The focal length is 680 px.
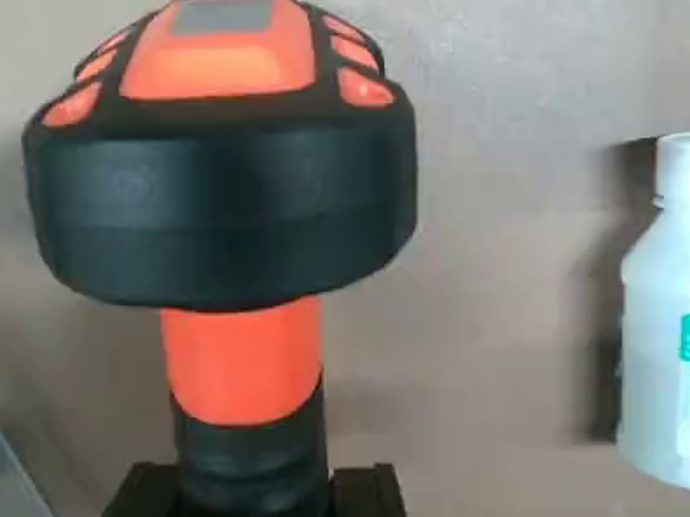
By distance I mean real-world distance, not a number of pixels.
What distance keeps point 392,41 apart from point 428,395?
0.114 metres

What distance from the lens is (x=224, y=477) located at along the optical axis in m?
0.107

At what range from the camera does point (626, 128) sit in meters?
0.211

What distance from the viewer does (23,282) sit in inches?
8.21

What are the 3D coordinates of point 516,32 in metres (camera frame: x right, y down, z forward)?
(0.050, -0.066, 0.202)

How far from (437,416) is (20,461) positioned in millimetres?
144

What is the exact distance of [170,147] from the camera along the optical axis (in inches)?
3.05

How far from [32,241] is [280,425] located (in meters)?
0.137

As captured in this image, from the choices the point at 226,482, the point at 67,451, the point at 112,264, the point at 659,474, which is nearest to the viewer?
the point at 112,264

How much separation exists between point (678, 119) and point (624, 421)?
9.4 centimetres

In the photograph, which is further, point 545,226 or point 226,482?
point 545,226

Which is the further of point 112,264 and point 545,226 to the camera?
point 545,226

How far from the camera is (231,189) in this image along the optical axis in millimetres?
79

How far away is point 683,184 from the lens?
0.189 metres

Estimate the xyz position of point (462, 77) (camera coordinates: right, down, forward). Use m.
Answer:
(0.034, -0.053, 0.204)

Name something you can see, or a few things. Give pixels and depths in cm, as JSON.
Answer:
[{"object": "scanner", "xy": [222, 172], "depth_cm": 7.8}]

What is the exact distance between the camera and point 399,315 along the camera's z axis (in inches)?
8.66

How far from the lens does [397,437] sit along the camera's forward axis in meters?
0.230
